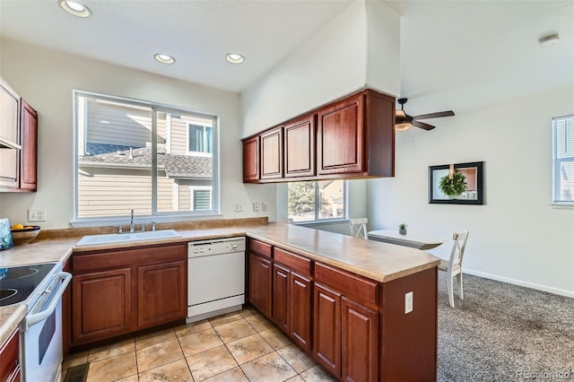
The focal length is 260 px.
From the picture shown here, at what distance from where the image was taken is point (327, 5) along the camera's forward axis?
73.4 inches

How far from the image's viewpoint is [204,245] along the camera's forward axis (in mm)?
2637

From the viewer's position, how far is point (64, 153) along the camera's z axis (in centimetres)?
252

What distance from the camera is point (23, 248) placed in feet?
6.66

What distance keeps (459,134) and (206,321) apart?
458 centimetres

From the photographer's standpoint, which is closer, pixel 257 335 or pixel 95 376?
pixel 95 376

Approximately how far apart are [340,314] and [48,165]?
2906 millimetres

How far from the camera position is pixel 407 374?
1.57 metres

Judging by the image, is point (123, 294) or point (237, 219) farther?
point (237, 219)

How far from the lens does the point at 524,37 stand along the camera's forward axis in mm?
2176

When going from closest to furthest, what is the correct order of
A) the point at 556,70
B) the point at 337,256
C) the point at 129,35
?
the point at 337,256 → the point at 129,35 → the point at 556,70

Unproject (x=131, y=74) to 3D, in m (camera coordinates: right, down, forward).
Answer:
(-1.69, -1.26, 2.83)

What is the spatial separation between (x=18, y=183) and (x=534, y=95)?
5773 millimetres

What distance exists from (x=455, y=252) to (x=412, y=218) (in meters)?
2.01

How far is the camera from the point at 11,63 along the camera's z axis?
2301mm

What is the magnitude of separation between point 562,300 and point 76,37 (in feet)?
19.4

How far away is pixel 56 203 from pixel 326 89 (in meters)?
2.72

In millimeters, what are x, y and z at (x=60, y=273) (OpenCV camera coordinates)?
(-1379, 500, 1583)

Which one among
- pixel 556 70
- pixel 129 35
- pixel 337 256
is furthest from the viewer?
pixel 556 70

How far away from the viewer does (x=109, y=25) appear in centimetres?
208

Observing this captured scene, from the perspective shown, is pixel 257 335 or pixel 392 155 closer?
pixel 392 155

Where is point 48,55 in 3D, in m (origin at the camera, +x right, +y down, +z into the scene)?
(-2.24, -1.28, 2.45)

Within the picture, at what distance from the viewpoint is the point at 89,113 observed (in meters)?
2.72
